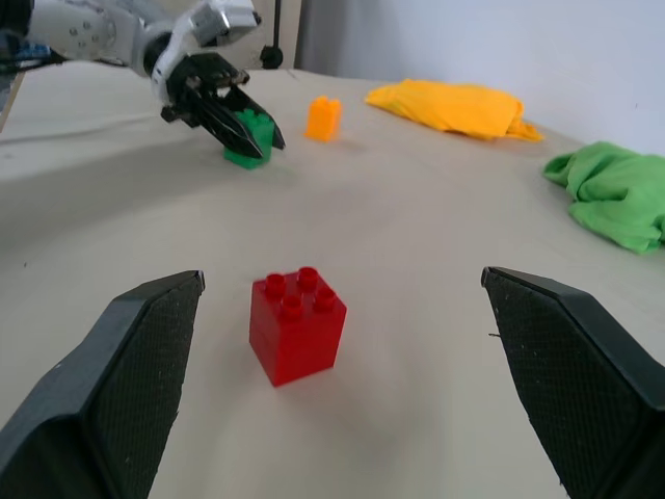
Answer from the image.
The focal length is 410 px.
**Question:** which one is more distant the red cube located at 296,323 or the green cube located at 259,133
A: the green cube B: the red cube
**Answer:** A

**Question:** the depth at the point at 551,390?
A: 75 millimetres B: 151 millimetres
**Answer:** A

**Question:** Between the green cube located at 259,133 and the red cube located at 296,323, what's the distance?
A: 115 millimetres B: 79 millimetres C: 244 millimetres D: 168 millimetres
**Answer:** C

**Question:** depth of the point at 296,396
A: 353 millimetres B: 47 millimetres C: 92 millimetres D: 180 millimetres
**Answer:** D

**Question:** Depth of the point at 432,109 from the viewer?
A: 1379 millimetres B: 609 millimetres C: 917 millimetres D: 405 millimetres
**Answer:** B

